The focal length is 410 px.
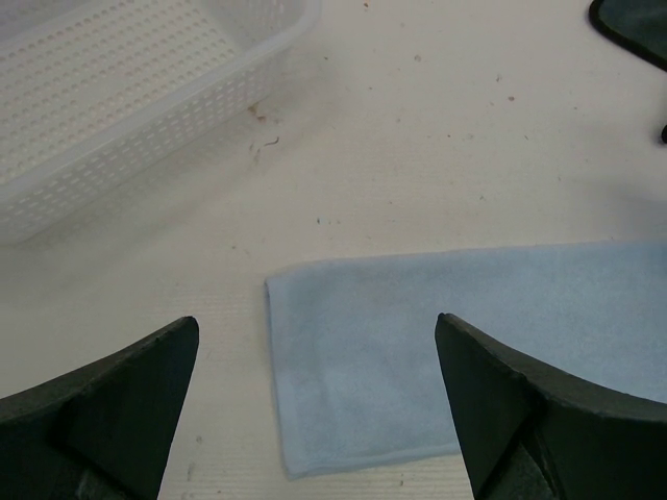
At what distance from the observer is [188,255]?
13.63 inches

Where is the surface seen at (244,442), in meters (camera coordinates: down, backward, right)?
(0.144, -0.308, -0.073)

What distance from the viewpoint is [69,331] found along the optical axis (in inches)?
12.60

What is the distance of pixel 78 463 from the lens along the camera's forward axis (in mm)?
78

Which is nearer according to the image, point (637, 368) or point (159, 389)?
point (159, 389)

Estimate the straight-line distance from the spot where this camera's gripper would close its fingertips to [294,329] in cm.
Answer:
19.2

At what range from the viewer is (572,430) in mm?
66

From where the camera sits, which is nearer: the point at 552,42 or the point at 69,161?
the point at 69,161

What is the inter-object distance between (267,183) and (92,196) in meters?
0.146

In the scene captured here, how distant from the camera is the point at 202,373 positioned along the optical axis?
31.9 centimetres

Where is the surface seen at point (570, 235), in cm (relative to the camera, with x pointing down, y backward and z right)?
(-1.7, -38.4, 21.9)

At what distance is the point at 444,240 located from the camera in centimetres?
37.1

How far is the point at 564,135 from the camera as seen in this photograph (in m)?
0.418

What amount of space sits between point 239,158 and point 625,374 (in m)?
0.393

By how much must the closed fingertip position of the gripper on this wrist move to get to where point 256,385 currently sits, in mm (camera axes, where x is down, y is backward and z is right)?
(80, -172, -58)

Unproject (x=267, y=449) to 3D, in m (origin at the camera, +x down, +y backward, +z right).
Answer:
(0.149, -0.307, -0.056)

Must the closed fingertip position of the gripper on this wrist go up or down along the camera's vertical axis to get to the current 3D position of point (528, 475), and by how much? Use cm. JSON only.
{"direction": "down", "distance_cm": 2.0}

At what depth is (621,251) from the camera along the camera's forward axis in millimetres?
383

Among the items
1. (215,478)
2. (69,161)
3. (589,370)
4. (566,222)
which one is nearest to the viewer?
(69,161)

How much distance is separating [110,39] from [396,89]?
0.949ft

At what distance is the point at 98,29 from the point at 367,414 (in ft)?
1.458

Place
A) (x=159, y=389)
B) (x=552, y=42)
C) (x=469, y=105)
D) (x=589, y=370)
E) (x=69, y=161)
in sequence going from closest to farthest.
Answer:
(x=159, y=389) → (x=69, y=161) → (x=589, y=370) → (x=469, y=105) → (x=552, y=42)

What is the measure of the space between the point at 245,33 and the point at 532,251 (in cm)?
34.5

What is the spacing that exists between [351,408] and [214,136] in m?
0.272

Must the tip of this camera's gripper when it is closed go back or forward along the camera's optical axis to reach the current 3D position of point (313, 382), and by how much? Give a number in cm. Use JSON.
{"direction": "forward", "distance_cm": 17.3}

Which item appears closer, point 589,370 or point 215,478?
point 215,478

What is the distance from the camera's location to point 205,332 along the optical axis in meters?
0.329
